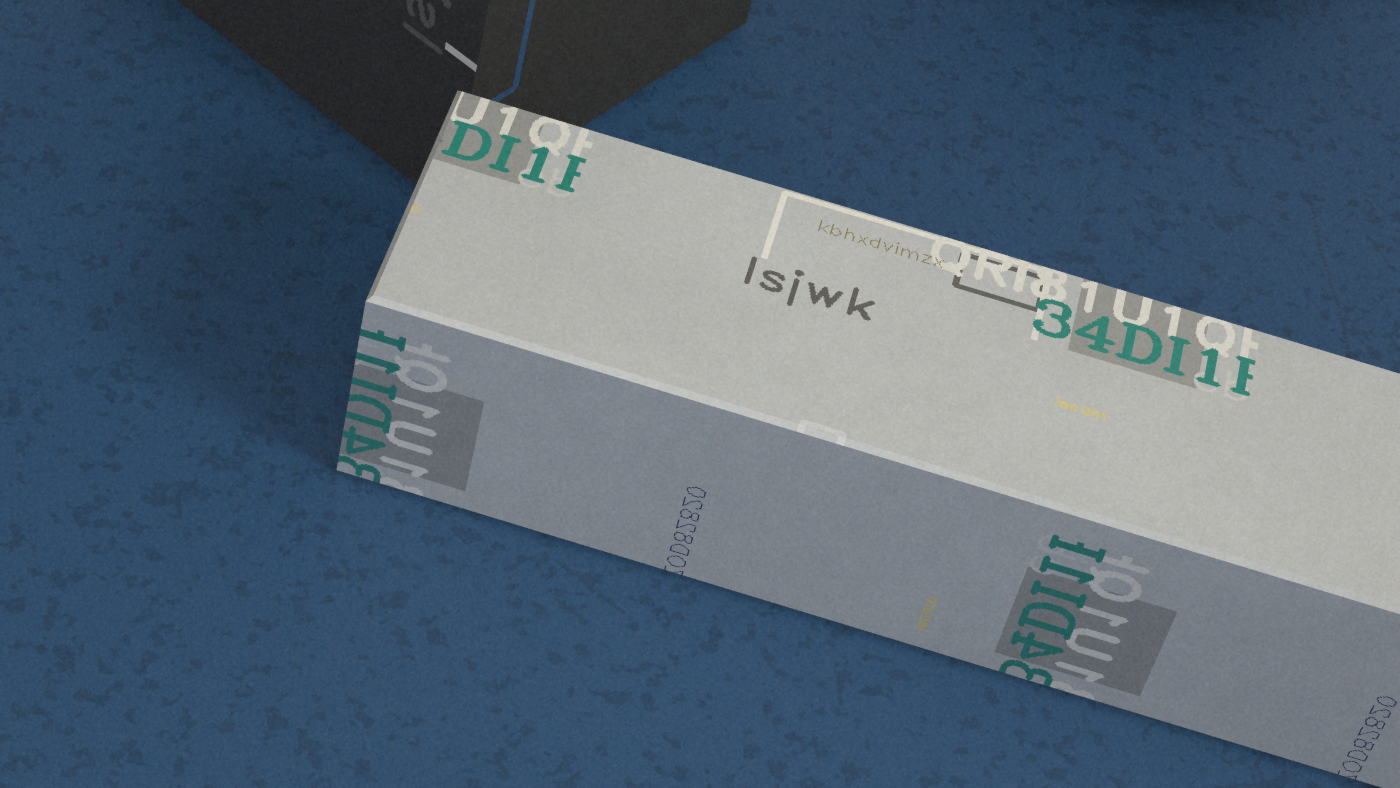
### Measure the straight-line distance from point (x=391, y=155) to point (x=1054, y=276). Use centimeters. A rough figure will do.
Around 11 cm, point to point.

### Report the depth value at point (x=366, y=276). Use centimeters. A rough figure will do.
Depth: 55 cm.

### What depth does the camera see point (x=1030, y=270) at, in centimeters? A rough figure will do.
About 52 cm from the camera.

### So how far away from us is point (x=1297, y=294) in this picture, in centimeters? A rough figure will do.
The depth is 58 cm.

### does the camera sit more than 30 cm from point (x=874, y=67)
Yes

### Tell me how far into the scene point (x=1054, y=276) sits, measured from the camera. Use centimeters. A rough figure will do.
Approximately 52 cm.

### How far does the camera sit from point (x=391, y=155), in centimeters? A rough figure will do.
Estimated at 56 cm.

